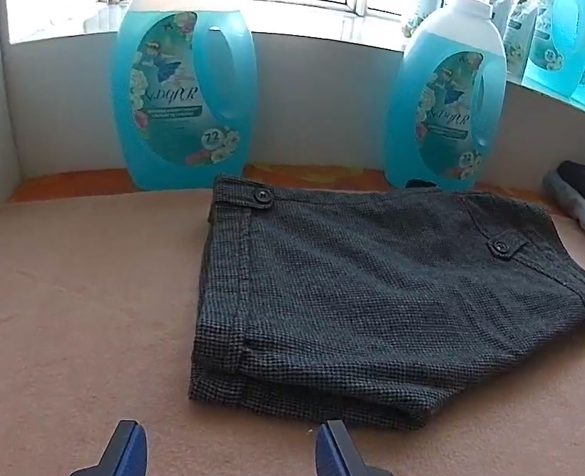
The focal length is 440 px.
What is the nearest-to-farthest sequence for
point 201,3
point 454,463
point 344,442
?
point 344,442
point 454,463
point 201,3

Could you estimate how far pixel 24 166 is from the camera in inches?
20.69

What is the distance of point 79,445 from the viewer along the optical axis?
0.220 meters

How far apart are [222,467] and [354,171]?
476mm

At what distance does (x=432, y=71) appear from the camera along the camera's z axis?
0.500 metres

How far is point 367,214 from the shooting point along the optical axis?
45.8 centimetres

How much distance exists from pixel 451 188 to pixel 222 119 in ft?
1.063

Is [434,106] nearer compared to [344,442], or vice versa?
[344,442]

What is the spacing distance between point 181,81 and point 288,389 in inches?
13.54

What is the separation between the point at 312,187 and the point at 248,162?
10.2 centimetres

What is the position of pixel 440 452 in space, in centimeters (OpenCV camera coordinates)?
(10.2, 13.4, 25.3)

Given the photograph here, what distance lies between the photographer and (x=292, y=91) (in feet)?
1.820

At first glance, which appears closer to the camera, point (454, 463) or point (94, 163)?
point (454, 463)

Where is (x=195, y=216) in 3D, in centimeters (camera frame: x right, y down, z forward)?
(-10.2, -2.3, 45.8)

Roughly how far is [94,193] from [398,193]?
35.5 centimetres

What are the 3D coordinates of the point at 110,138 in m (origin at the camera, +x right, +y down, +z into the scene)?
(-0.233, -0.139, 0.537)

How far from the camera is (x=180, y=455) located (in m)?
0.228

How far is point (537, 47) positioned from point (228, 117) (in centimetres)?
65.9

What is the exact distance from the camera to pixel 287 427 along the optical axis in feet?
0.843

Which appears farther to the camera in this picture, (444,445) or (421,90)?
(421,90)

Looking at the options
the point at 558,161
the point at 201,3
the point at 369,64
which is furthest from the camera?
the point at 558,161

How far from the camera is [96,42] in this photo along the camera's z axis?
1.520 ft

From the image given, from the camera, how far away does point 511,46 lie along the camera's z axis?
2.312ft
